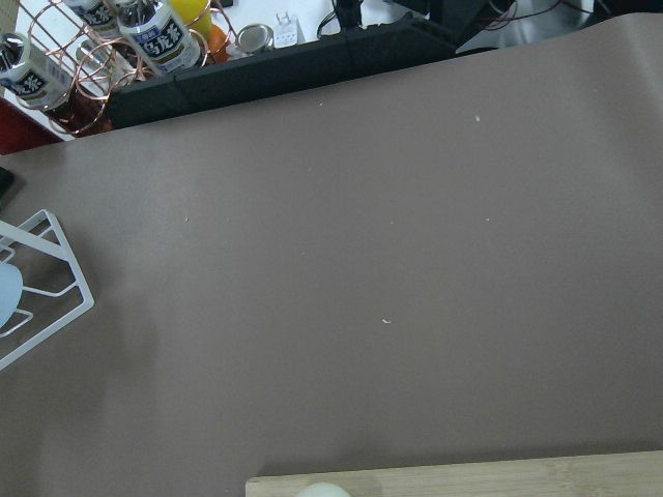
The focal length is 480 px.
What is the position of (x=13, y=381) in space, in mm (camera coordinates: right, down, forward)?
(-322, 132, 486)

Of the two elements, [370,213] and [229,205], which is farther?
[229,205]

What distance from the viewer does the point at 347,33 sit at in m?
0.474

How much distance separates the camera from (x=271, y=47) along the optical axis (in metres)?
0.573

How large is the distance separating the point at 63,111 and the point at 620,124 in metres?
0.597

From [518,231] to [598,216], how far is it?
0.221ft

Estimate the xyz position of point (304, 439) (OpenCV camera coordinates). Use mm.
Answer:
(-24, 161, 411)

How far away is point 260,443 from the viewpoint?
418mm

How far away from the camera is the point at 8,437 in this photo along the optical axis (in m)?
0.468

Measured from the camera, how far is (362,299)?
17.26 inches

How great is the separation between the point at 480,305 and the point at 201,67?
1.212 feet

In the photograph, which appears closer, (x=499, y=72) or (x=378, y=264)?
(x=378, y=264)

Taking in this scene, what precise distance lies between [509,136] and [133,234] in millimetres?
394

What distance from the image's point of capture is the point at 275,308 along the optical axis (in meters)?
0.453

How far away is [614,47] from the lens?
0.461 m

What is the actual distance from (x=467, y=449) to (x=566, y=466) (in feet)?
0.232

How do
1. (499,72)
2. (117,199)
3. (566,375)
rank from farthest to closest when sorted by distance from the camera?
(117,199) → (499,72) → (566,375)

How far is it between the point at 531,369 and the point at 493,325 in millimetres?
45

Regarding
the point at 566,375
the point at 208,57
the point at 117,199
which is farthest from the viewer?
the point at 208,57

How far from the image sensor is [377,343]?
42.4cm

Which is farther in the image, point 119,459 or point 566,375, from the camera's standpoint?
point 119,459

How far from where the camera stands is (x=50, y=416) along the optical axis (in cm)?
46.6

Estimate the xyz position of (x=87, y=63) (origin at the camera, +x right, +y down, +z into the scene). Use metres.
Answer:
(-0.317, -0.244, 0.624)
